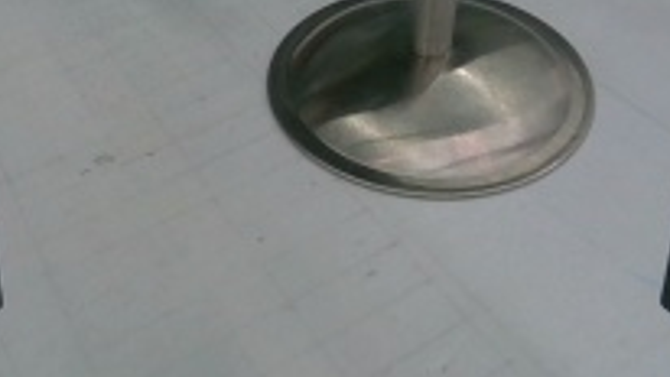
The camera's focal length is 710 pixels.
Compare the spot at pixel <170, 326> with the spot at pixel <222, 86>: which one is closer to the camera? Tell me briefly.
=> The closer one is the spot at pixel <170, 326>.
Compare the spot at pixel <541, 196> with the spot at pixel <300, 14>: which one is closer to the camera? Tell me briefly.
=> The closer one is the spot at pixel <541, 196>.
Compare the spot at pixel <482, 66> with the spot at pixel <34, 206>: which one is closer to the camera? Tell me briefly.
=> The closer one is the spot at pixel <34, 206>.
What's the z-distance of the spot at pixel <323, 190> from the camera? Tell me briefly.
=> About 289 mm.
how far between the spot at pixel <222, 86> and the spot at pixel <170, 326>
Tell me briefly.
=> About 130 mm apart.
